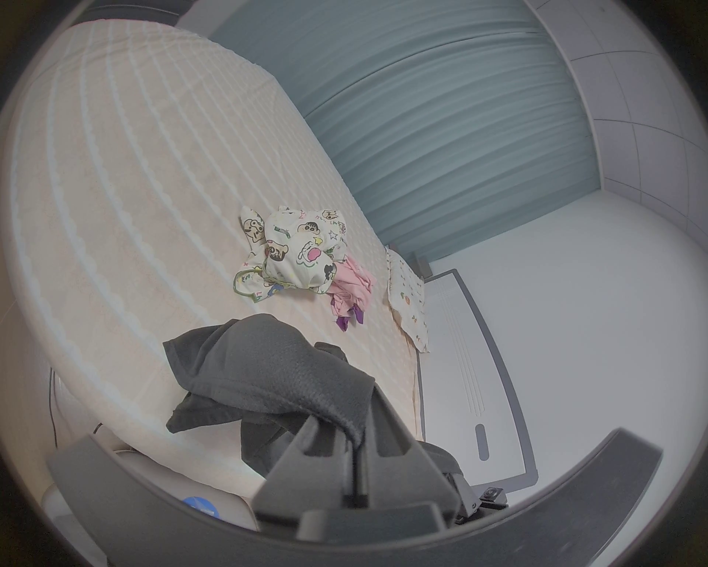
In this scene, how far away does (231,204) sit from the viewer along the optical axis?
33.4 cm

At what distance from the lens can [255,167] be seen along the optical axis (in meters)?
0.434

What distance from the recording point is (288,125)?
0.747m

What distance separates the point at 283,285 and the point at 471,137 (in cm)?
177.1

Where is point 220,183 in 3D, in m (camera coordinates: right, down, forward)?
(-0.273, -0.207, 0.320)

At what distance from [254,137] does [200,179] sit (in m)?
0.319

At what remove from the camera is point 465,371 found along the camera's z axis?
0.824 metres

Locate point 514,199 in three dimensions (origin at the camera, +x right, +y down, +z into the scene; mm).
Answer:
(1467, -763, 1327)

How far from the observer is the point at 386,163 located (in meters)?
1.395

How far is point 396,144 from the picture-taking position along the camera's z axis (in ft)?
4.257

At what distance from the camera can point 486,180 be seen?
4.285 ft

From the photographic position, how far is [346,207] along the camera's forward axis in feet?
3.323

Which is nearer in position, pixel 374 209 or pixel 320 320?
pixel 320 320

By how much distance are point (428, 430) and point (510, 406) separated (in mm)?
372

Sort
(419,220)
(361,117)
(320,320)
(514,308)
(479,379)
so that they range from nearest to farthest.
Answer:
(320,320), (479,379), (514,308), (361,117), (419,220)

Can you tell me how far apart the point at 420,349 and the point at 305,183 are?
1019 millimetres

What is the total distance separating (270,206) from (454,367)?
3.474ft

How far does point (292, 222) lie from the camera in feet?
1.345

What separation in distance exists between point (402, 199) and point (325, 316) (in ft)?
4.669

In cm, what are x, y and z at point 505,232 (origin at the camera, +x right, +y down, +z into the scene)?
(144.9, -48.7, 148.6)

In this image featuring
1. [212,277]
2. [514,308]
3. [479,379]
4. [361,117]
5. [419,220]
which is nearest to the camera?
[212,277]

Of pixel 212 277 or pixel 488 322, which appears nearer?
pixel 212 277

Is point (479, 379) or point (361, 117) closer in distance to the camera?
point (479, 379)
